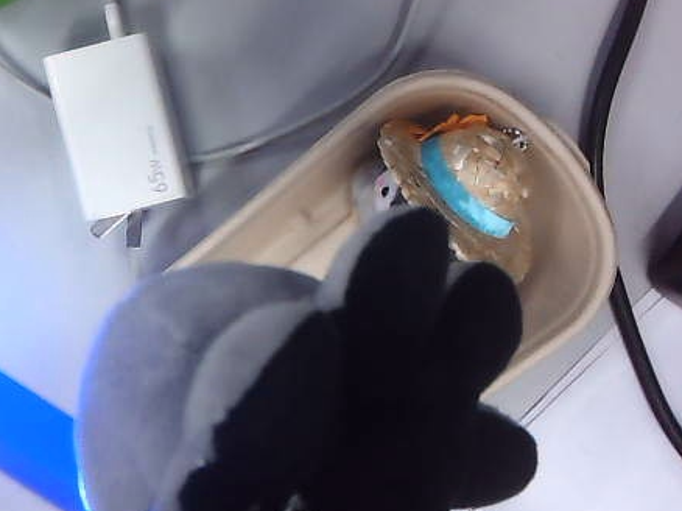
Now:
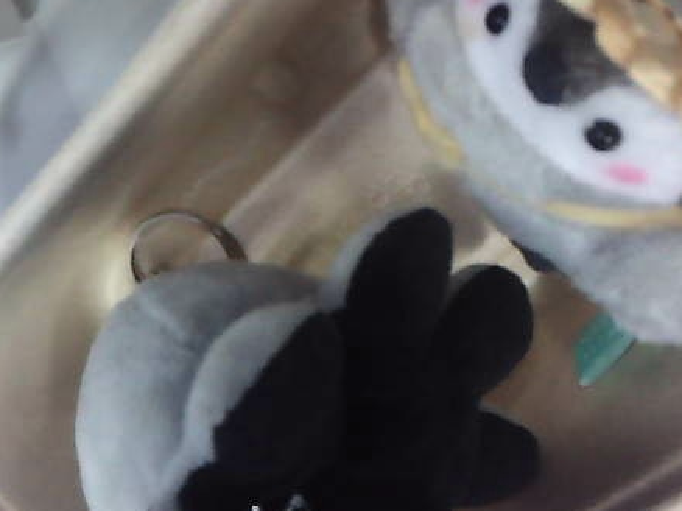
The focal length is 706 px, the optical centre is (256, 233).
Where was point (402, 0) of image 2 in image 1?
[357, 185]
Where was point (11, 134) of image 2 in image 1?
[174, 242]
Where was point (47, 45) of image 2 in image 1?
[199, 202]
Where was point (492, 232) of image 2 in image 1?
hidden
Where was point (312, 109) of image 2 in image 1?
[317, 237]
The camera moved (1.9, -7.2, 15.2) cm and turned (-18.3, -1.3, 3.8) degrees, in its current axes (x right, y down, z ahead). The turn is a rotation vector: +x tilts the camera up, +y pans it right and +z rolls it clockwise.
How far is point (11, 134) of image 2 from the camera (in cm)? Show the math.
In image 1: (174, 242)
Lens distortion: small
With the camera's turn undone = (174, 242) rotated by (18.3, 1.3, -3.8) degrees = (180, 15)
Shift in x = 180 − 11 = 169 px
Pixels from centre = 180 − 256 = -76 px
Depth = (focal length × move right − pixels from centre × move ahead) / shift = (706 × 1.9 − (-76) × 15.2) / 169 = (1341.4 − (-1155.2)) / 169 = 2496.6 / 169 = 14.8 cm
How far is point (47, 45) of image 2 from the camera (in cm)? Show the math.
In image 1: (199, 202)
Lens distortion: small
With the camera's turn undone = (199, 202) rotated by (18.3, 1.3, -3.8) degrees = (202, -31)
Shift in x = 202 − 47 = 155 px
Pixels from centre = 202 − 256 = -54 px
Depth = (focal length × move right − pixels from centre × move ahead) / shift = (706 × 1.9 − (-54) × 15.2) / 155 = (1341.4 − (-820.8)) / 155 = 2162.2 / 155 = 13.9 cm
